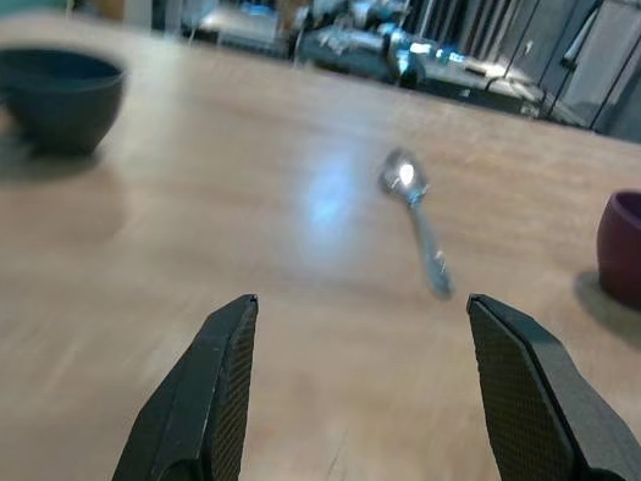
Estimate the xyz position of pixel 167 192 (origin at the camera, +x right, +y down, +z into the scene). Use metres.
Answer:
(-0.108, -0.034, 0.347)

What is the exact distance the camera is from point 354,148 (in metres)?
0.50

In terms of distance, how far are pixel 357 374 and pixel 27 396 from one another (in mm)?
141

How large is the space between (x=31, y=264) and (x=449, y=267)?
25.7 centimetres

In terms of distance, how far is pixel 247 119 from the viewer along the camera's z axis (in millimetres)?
506

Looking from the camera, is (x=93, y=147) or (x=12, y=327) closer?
(x=12, y=327)

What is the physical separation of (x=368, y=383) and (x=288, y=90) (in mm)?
461

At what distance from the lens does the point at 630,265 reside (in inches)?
13.46

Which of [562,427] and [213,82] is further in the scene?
[213,82]

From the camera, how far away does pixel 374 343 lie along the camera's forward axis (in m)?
0.26

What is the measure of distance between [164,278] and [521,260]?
0.26 m

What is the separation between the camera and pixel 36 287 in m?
0.24

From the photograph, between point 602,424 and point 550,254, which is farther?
point 550,254

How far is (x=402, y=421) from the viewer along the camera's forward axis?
8.67 inches

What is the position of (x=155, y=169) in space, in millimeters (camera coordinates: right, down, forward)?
(-125, -54, 372)

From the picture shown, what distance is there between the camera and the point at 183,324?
0.796 feet

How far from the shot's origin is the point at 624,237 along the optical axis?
34.1cm

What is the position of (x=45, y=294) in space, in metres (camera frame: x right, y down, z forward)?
(-0.135, 0.027, 0.239)

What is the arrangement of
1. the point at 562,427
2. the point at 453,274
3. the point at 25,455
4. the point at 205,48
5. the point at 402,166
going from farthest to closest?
the point at 205,48, the point at 402,166, the point at 453,274, the point at 25,455, the point at 562,427

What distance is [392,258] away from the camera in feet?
1.11

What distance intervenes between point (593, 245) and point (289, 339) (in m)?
0.31

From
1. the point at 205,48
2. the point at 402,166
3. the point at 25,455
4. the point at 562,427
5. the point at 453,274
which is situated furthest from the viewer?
the point at 205,48

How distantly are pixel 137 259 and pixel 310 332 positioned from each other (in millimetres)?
107
